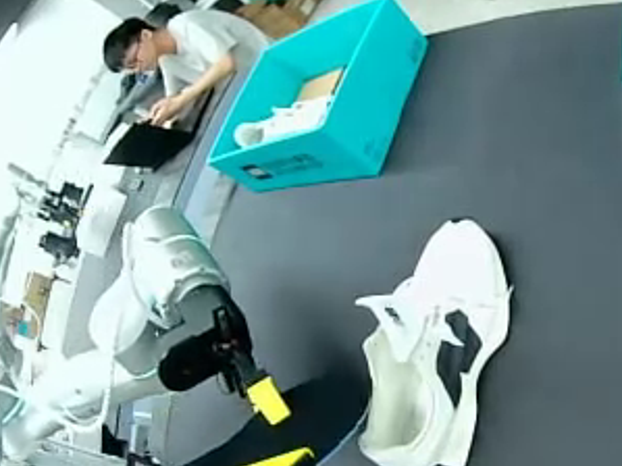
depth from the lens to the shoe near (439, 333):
0.402 m
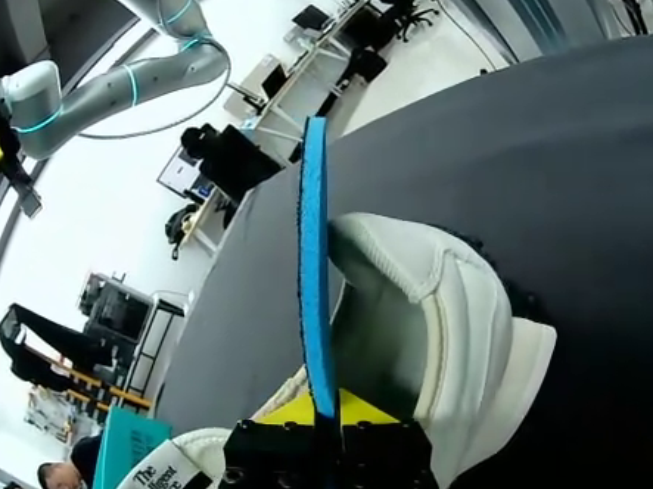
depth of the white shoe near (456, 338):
0.087 m
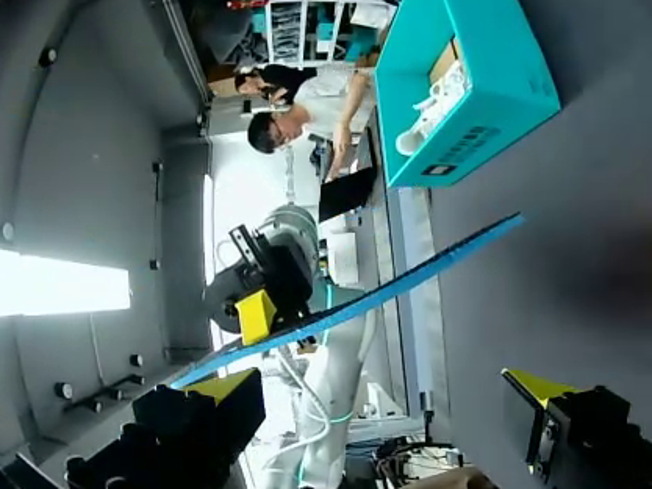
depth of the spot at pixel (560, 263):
0.346 m
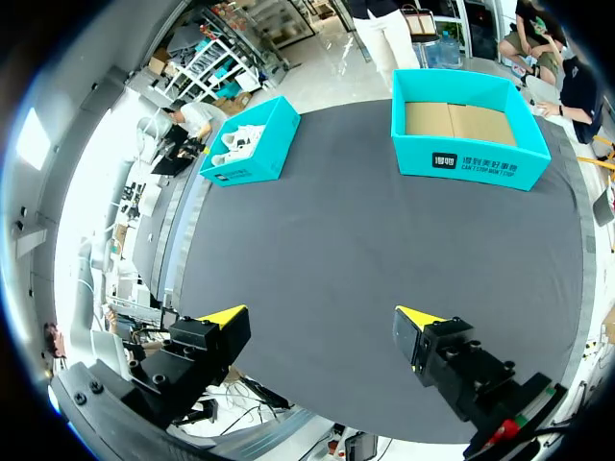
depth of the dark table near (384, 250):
0.437 m
